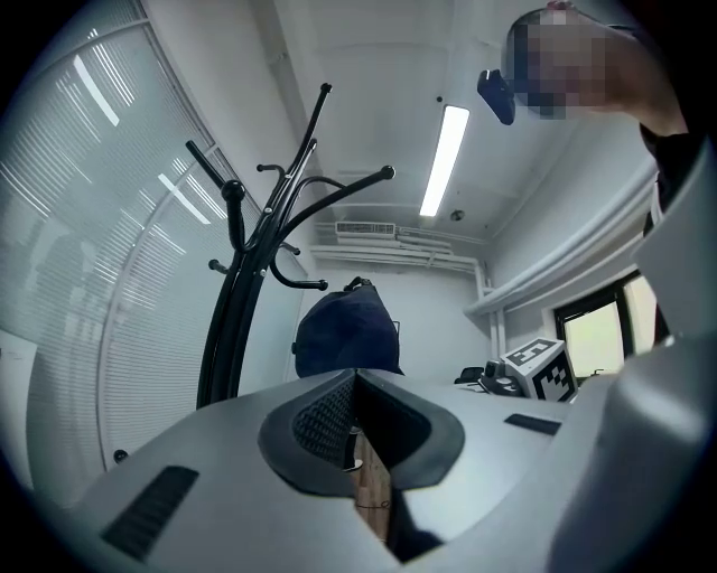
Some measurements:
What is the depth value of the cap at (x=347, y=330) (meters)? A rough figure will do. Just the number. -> 0.16
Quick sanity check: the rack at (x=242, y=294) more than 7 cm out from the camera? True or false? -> True
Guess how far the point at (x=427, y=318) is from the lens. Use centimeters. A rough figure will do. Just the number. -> 242
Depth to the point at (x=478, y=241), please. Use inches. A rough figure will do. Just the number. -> 96
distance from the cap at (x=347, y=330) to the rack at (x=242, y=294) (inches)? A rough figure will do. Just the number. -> 5
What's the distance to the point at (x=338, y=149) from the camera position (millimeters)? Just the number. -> 1710
